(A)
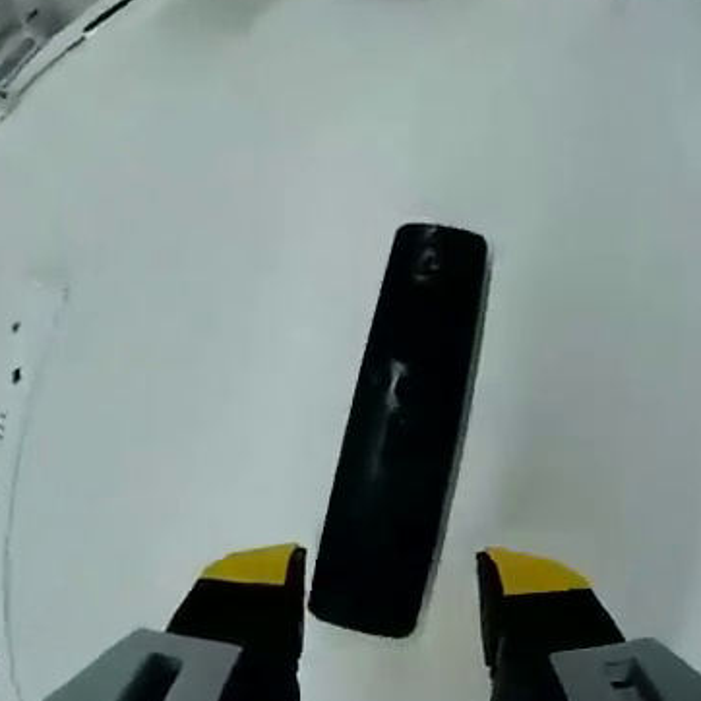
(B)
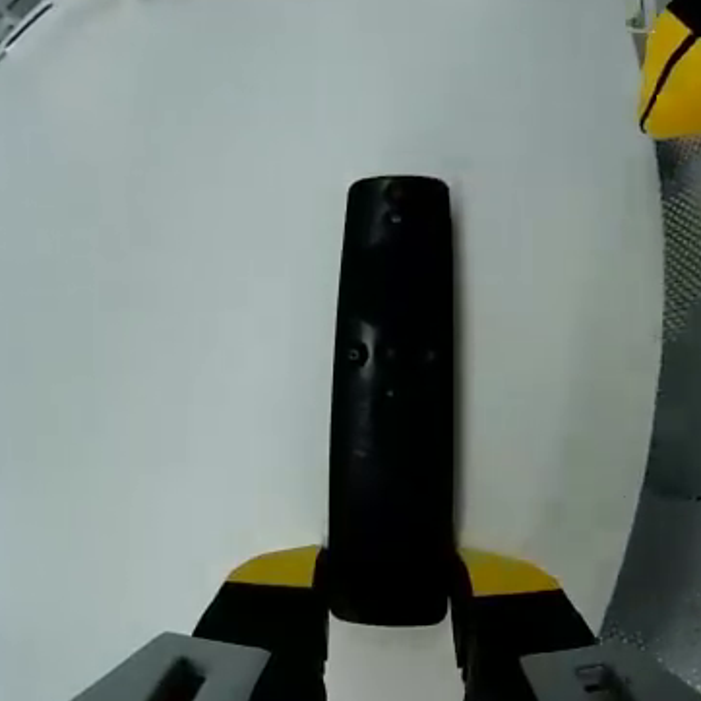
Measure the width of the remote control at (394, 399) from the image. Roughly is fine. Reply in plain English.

Side to side, the width of the remote control at (394, 399) is about 3 centimeters.

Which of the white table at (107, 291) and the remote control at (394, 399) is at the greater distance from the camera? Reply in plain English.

When the white table at (107, 291) and the remote control at (394, 399) are compared by camera distance, the farther is the white table.

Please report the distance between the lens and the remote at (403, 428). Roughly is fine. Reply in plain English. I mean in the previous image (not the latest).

The distance from the camera to the remote at (403, 428) is 14 centimeters.

